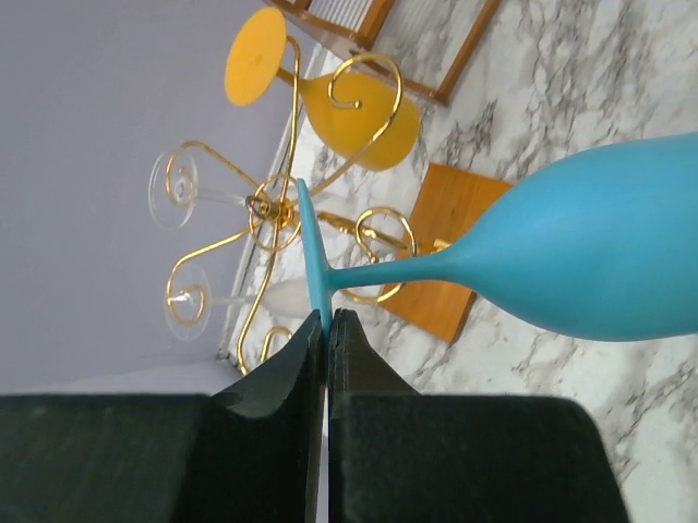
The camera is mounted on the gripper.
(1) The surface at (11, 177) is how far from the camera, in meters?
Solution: 0.513 m
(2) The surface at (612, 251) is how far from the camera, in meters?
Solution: 0.137 m
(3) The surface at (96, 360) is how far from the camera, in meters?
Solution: 0.684 m
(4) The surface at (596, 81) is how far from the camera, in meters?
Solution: 0.480 m
